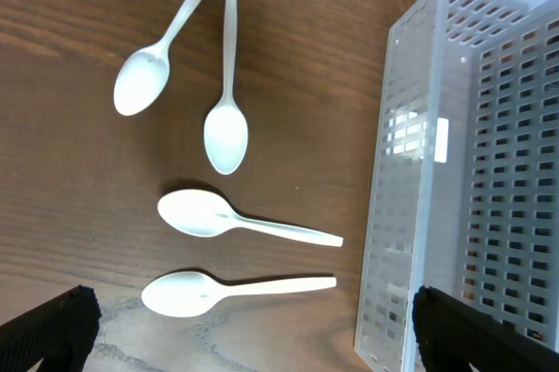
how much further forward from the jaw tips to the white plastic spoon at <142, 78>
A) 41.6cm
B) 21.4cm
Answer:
B
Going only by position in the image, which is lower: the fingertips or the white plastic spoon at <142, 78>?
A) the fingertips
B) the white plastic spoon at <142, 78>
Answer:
A
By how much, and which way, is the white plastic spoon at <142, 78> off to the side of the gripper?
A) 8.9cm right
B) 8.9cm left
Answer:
B
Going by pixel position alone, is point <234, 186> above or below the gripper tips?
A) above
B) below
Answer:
A
